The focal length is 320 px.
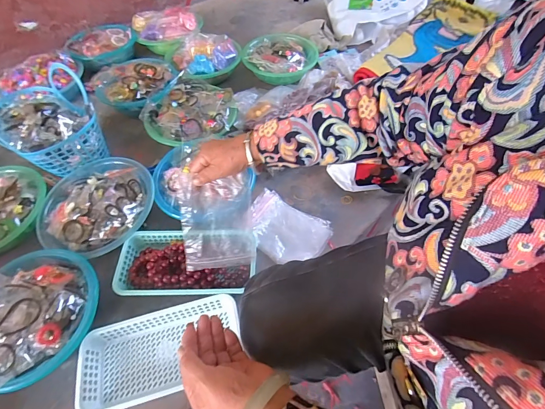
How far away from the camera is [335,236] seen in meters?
0.710

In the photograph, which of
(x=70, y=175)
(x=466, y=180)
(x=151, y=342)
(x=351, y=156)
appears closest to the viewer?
(x=466, y=180)

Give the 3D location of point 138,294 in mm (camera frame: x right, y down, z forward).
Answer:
(-248, 165, 608)

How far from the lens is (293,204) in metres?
0.756

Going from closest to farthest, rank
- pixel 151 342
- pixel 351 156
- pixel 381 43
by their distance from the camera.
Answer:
pixel 351 156, pixel 151 342, pixel 381 43

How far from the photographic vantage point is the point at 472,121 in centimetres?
23.3

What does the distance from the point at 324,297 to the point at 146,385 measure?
15.13 inches

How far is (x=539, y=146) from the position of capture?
183 millimetres

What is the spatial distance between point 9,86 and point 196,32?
0.573 meters

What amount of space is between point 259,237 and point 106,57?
0.831 meters

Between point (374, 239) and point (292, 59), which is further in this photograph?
point (292, 59)

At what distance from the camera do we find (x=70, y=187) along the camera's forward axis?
0.730m

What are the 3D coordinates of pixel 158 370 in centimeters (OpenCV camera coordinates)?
(-20.0, 28.9, 58.6)

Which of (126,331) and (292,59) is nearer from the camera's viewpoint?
(126,331)

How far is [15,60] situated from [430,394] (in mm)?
1452

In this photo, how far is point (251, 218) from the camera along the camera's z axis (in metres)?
0.705

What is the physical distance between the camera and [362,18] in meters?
1.090

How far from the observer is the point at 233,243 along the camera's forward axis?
56.4cm

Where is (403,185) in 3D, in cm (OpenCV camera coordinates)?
(31.4, -4.6, 74.7)

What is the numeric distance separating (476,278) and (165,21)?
1.207m

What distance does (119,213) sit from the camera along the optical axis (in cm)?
67.2

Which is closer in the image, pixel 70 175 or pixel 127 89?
pixel 70 175

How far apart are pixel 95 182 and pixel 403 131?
65.5 centimetres
